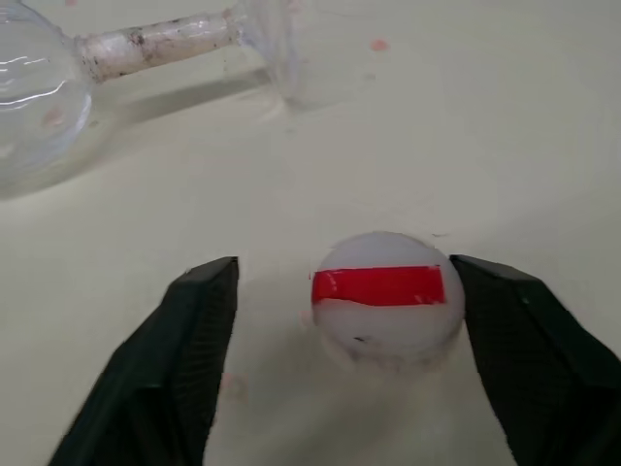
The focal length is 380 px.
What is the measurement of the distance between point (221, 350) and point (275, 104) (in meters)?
0.140

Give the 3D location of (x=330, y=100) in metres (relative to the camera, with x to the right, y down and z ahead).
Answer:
(0.011, -0.065, 0.189)

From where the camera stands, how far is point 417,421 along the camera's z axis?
8.8 centimetres

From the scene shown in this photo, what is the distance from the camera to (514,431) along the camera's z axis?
71 mm

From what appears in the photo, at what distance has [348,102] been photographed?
0.188m

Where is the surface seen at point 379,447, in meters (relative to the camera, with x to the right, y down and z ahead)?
(0.016, 0.048, 0.086)

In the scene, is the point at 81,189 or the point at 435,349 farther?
the point at 81,189

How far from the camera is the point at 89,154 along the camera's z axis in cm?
17.2

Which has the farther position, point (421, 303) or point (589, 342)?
point (421, 303)

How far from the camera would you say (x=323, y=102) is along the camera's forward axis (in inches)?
7.42

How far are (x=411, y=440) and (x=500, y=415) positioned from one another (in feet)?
0.071

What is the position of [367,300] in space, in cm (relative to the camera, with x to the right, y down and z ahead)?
(1.3, 1.5, 8.4)

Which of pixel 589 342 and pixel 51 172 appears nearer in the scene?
pixel 589 342

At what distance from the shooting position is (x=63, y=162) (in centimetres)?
17.0

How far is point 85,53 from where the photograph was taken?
0.525ft

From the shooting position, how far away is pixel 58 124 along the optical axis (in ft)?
0.556

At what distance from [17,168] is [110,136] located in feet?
0.134

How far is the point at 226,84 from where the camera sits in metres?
0.198

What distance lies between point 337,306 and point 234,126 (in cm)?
12.3

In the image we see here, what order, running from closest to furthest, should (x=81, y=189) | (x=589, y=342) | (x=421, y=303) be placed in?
(x=589, y=342)
(x=421, y=303)
(x=81, y=189)

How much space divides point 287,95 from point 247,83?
24mm

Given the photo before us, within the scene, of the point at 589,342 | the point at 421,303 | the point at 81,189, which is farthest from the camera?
the point at 81,189
